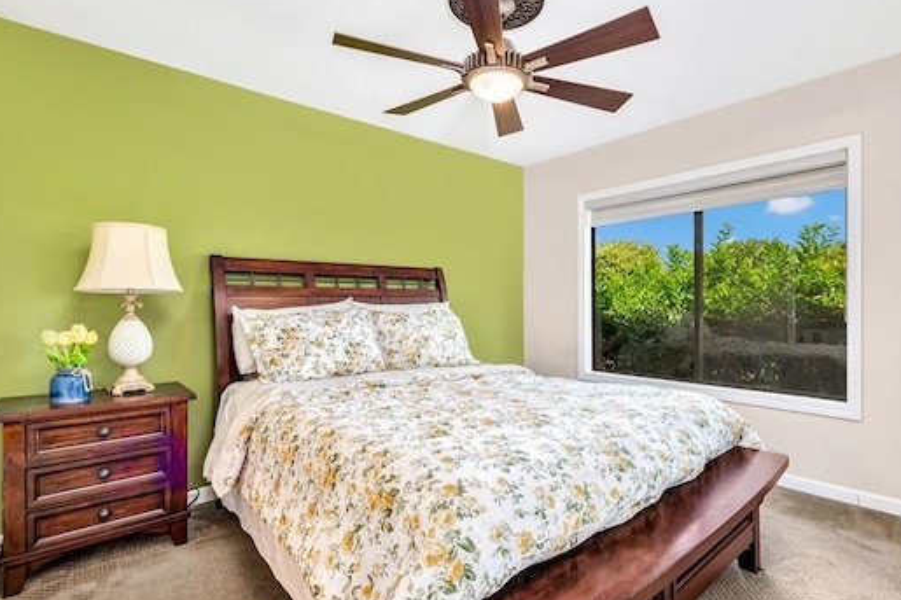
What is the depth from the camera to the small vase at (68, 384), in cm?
220.5
